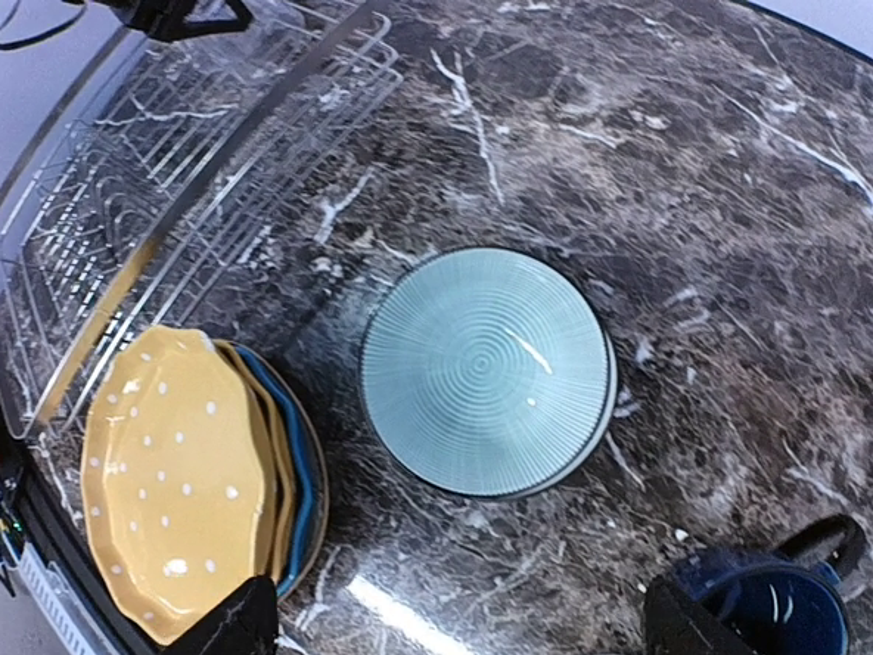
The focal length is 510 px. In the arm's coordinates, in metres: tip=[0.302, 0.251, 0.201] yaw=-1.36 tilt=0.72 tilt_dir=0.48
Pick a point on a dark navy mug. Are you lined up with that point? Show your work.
Dark navy mug: at (767, 620)
Where the gripper would land if lowered vertically: (538, 523)
Offset right in the image: about 0.133 m
Offset up in the image: about -0.064 m
Image right, in the arm's axes = (cos(yaw), sin(yaw)) = (cos(-1.36), sin(-1.36)) = (0.209, -0.978)
Image up, in the arm's axes = (-sin(yaw), cos(yaw)) = (0.978, 0.209)
Move = offset right * image right + offset up * image up = 0.133 * (0.209, -0.978) + (-0.064) * (0.978, 0.209) = (-0.035, -0.143) m
Target = tip + move = (0.302, 0.251) + (-0.035, -0.143) = (0.267, 0.108) m
Distance to move = sqrt((-0.035)^2 + (-0.143)^2) = 0.147 m
Lined up (within 0.02 m)? 0.147 >= 0.02, so no
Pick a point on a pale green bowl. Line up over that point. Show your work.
Pale green bowl: at (487, 369)
Where the gripper would land if lowered vertically: (538, 523)
Offset right in the image: about -0.019 m
Offset up in the image: about 0.080 m
Image right, in the arm's axes = (cos(yaw), sin(yaw)) = (cos(-1.36), sin(-1.36)) = (0.209, -0.978)
Image up, in the arm's axes = (-sin(yaw), cos(yaw)) = (0.978, 0.209)
Move = offset right * image right + offset up * image up = -0.019 * (0.209, -0.978) + 0.080 * (0.978, 0.209) = (0.074, 0.035) m
Target = tip + move = (0.302, 0.251) + (0.074, 0.035) = (0.376, 0.286) m
Distance to move = sqrt(0.074^2 + 0.035^2) = 0.082 m
Lined up to begin with (within 0.02 m)? 0.082 >= 0.02, so no
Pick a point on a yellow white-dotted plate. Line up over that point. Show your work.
Yellow white-dotted plate: at (170, 458)
Where the gripper would land if lowered vertically: (538, 523)
Offset right in the image: about -0.212 m
Offset up in the image: about 0.032 m
Image right, in the arm's axes = (cos(yaw), sin(yaw)) = (cos(-1.36), sin(-1.36)) = (0.209, -0.978)
Image up, in the arm's axes = (-sin(yaw), cos(yaw)) = (0.978, 0.209)
Move = offset right * image right + offset up * image up = -0.212 * (0.209, -0.978) + 0.032 * (0.978, 0.209) = (-0.013, 0.214) m
Target = tip + move = (0.302, 0.251) + (-0.013, 0.214) = (0.289, 0.465) m
Distance to move = sqrt((-0.013)^2 + 0.214^2) = 0.214 m
Lined up to begin with (within 0.02 m)? 0.214 >= 0.02, so no
